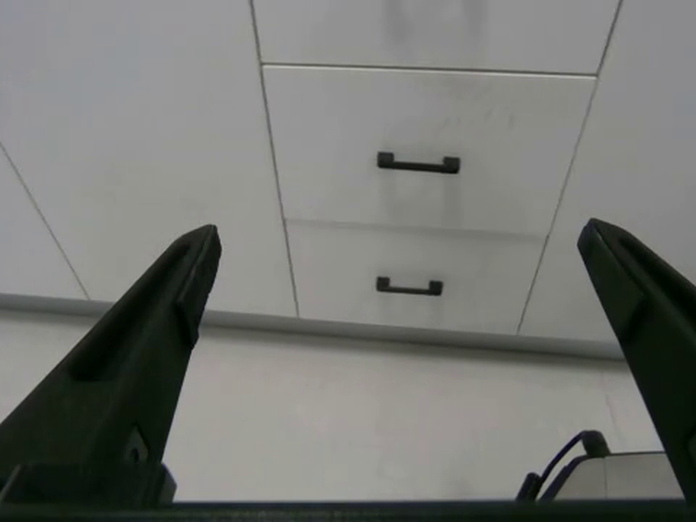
### For point 532,228 and point 342,83, which is farther from the camera? Tell me briefly.
Point 532,228 is farther.

### Which is at a greater distance from the camera, point 293,32 or point 326,166? Tell me briefly.
Point 326,166 is deeper.

### How far does point 408,261 lie from the point of view of this shot? Tell me briefly.
That's 68 cm.

